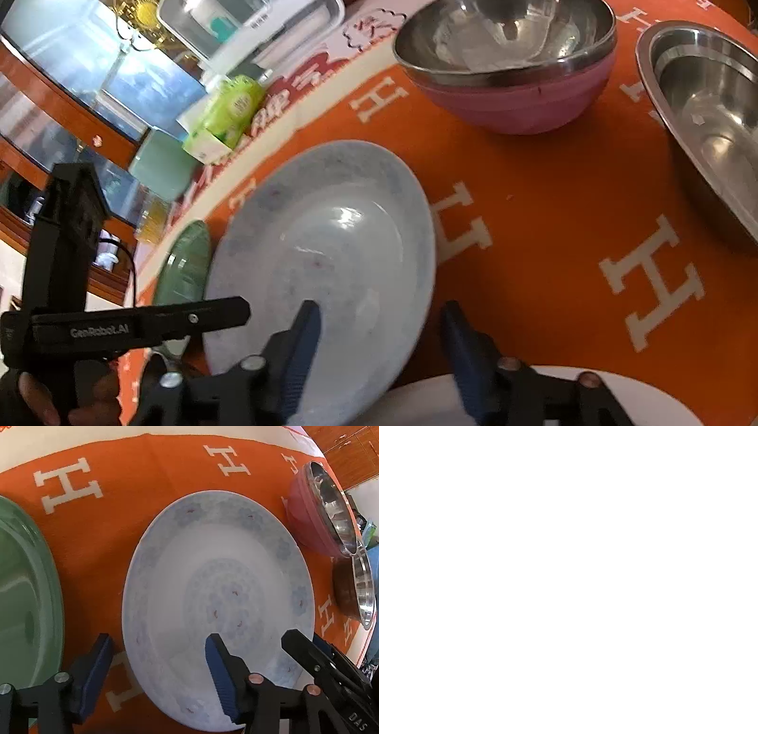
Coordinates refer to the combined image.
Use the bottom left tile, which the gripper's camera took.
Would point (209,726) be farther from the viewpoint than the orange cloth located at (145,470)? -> nope
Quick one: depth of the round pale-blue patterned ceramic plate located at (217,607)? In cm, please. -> approx. 15.3 cm
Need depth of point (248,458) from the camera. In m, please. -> approx. 0.223 m
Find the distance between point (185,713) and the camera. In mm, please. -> approx. 109 mm
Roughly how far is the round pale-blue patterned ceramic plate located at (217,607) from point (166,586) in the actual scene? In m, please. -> approx. 0.044 m
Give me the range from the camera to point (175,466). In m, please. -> approx. 0.169 m
